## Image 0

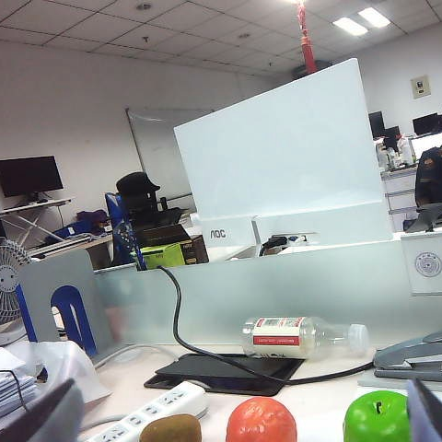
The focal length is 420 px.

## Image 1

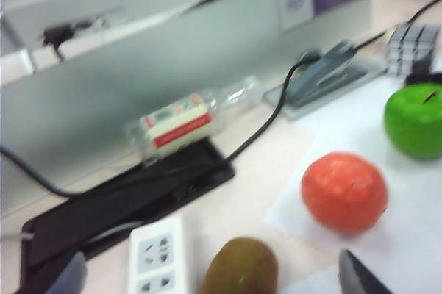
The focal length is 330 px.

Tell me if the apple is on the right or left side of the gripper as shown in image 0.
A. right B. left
A
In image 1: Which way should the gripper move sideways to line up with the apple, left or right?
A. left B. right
B
